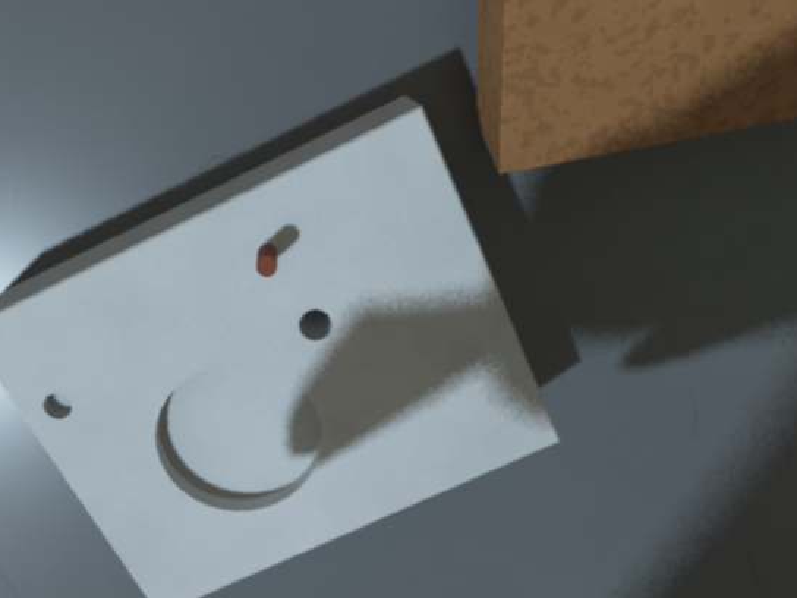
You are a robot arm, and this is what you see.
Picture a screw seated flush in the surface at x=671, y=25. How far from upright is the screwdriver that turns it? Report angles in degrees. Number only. 29
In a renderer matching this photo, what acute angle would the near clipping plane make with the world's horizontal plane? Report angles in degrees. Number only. 19
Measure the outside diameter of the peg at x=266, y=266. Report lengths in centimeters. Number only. 0.4
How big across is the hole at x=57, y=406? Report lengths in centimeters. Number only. 0.6
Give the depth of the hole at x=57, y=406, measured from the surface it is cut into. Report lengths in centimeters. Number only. 0.4
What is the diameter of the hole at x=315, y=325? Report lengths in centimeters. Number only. 0.7
